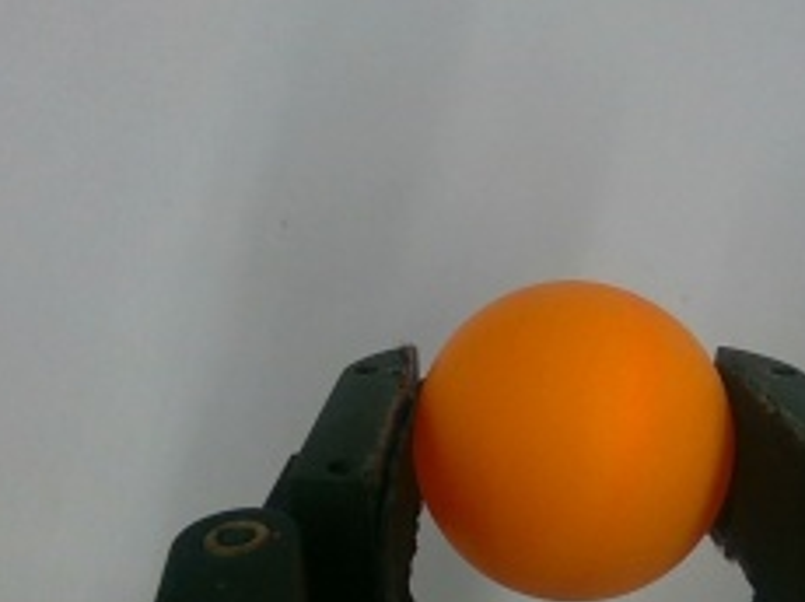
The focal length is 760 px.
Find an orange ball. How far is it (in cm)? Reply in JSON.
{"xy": [575, 421], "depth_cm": 7.5}
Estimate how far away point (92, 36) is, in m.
0.270
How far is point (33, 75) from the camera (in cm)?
27.2
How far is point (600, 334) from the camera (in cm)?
8.1
